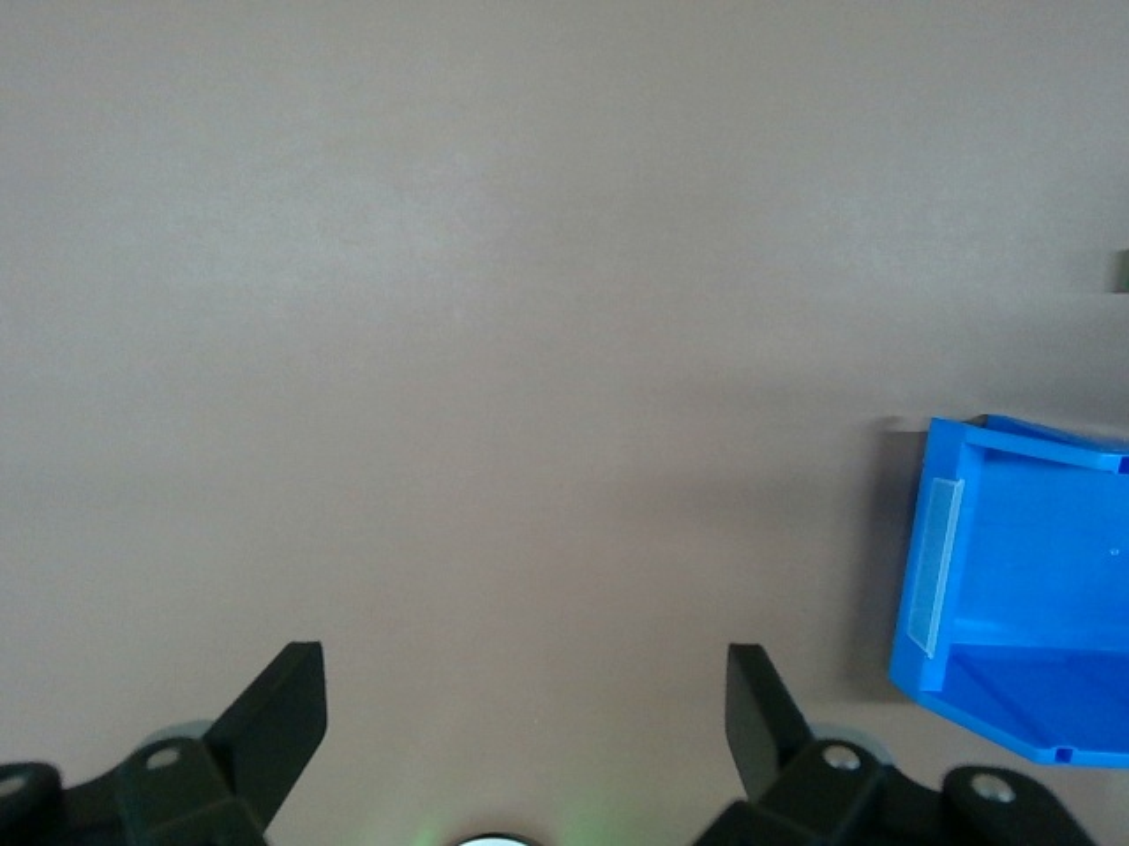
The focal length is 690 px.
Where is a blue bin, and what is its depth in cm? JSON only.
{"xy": [1013, 617], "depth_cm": 63.6}
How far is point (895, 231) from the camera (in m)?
0.57
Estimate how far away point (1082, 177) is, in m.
0.56
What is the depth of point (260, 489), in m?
0.63
